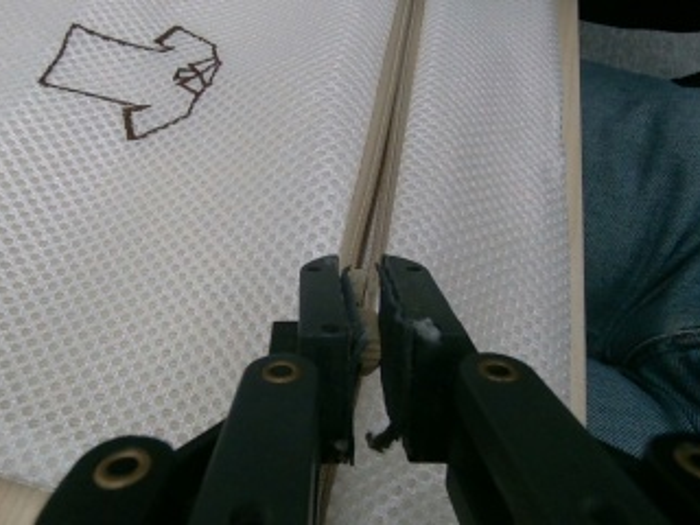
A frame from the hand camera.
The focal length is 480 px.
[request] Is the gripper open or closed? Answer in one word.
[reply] Closed
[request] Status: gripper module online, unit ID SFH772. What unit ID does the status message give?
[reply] The unit ID given is SFH772.
[request] farther from camera: the zipper near (392,121) than the spot at pixel (31,176)?
[reply] yep
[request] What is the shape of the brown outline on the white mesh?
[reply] It is an angular outline that looks like a T-shirt.
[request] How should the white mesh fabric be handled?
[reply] Handle it gently and avoid snagging or tearing the mesh.
